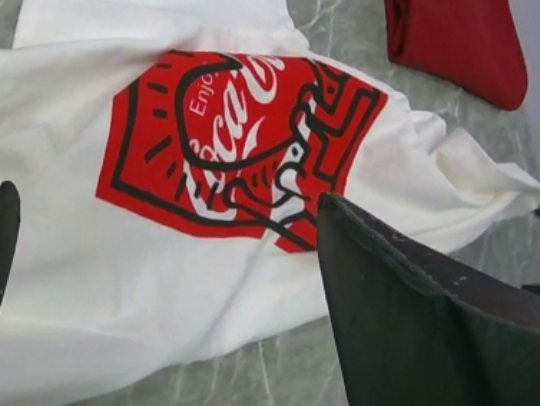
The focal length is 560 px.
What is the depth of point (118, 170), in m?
0.345
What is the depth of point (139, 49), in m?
0.407
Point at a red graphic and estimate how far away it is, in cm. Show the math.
Position in the image: (227, 144)
Endpoints: (224, 237), (258, 56)
Size in the image = √((258 - 224)² + (237 - 56)²) = 184 px
Actual size ≈ 14.2 cm
Depth = focal length · actual size / size in the image = 560 · 14.2 / 184 = 43.2 cm
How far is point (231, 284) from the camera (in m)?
0.389
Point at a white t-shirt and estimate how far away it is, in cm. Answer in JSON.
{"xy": [169, 129], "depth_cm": 37.6}
